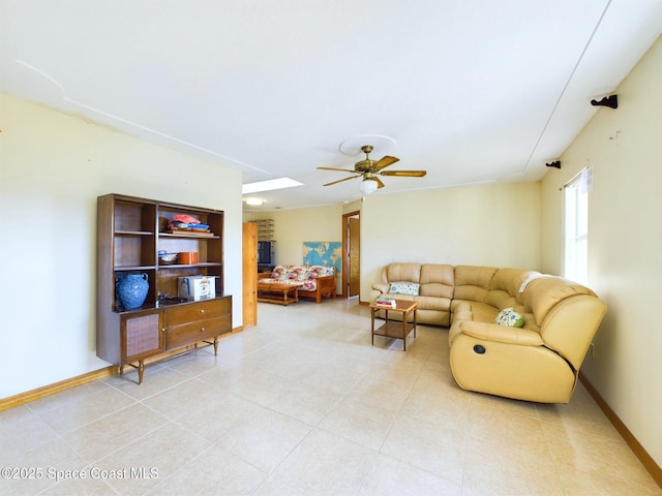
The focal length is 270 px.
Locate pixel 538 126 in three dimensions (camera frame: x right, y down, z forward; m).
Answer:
(2.02, -1.18, 2.64)

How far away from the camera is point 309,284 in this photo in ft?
21.5

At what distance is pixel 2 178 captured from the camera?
7.00 feet

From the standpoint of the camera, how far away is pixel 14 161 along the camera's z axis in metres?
2.20

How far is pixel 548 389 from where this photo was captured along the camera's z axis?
214 centimetres

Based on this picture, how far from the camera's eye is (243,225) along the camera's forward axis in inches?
173

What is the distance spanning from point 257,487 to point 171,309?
6.14 ft

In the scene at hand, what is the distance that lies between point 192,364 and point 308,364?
129 centimetres

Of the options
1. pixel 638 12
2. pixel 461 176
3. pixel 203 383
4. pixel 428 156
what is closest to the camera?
pixel 638 12

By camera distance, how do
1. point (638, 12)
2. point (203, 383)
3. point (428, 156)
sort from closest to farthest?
point (638, 12) → point (203, 383) → point (428, 156)

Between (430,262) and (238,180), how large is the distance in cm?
389

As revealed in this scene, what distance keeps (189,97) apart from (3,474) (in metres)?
2.67

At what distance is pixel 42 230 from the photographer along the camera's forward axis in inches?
91.9

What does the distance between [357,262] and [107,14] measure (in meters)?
6.42

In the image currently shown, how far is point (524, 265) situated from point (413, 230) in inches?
79.0

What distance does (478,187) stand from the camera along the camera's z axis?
5.02 metres

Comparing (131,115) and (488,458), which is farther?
(131,115)

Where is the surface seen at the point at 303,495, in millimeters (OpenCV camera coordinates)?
(-143, 1295, 1417)

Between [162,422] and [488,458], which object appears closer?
[488,458]

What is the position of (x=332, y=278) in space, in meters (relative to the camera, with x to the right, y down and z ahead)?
(0.04, 0.79, 7.04)

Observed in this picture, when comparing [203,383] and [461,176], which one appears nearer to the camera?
[203,383]

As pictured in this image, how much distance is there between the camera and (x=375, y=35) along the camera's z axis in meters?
1.54

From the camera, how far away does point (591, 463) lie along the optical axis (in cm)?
164
